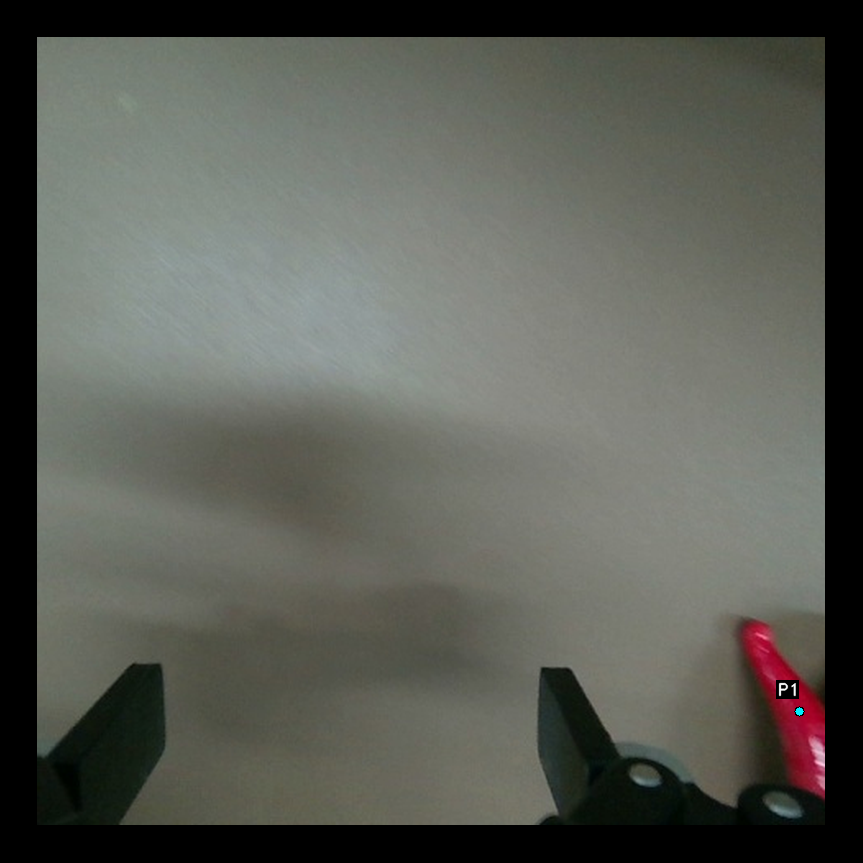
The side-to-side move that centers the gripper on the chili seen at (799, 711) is 5.9 inches right.
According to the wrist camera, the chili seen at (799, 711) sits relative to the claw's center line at 1.4 inches down.
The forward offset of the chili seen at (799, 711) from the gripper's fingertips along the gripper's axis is 2.0 inches.
